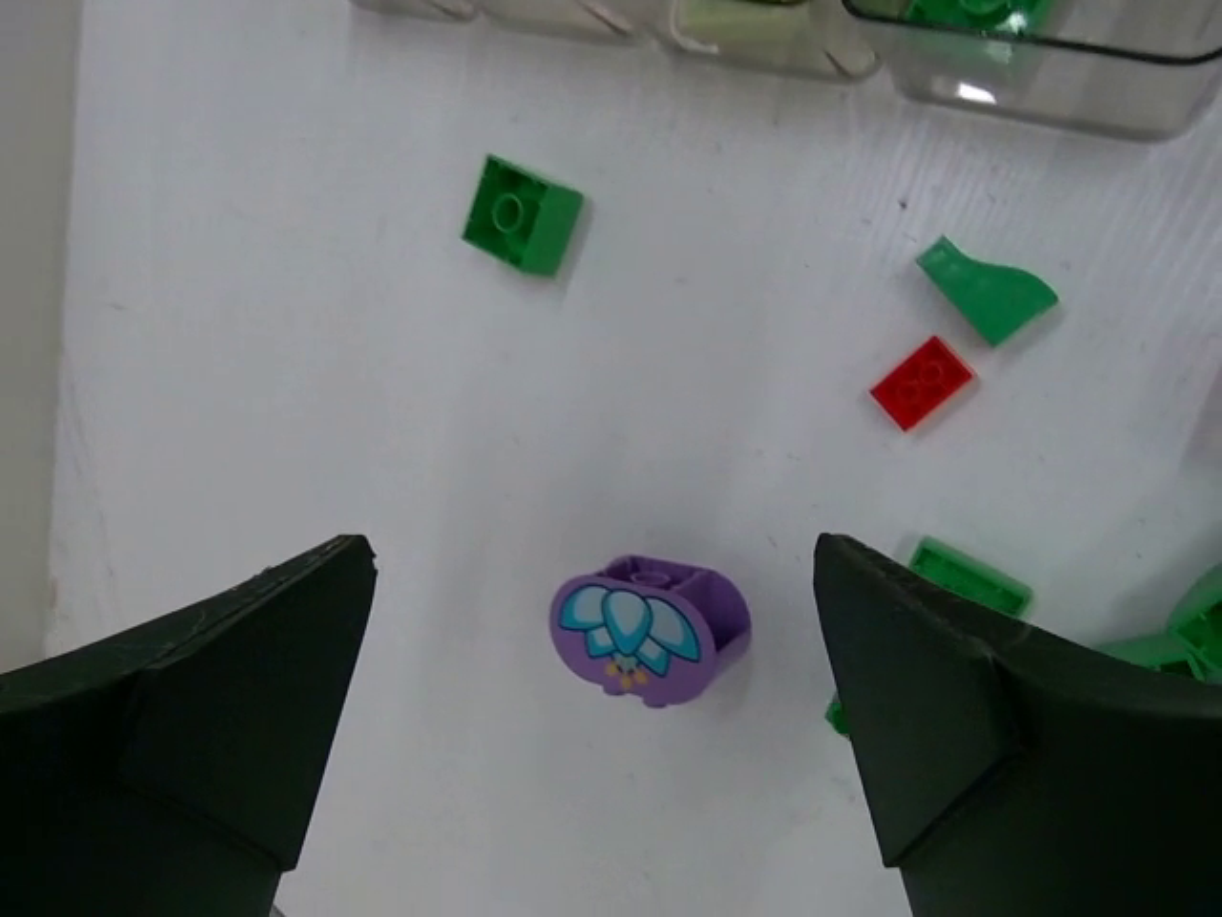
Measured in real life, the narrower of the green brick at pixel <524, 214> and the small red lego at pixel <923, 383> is the small red lego.
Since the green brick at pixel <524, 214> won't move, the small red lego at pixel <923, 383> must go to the left in the image to meet it.
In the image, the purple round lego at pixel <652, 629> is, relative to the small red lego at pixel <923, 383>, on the left.
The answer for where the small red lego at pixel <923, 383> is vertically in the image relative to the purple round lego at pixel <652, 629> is up.
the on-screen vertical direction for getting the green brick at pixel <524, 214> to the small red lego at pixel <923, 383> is down
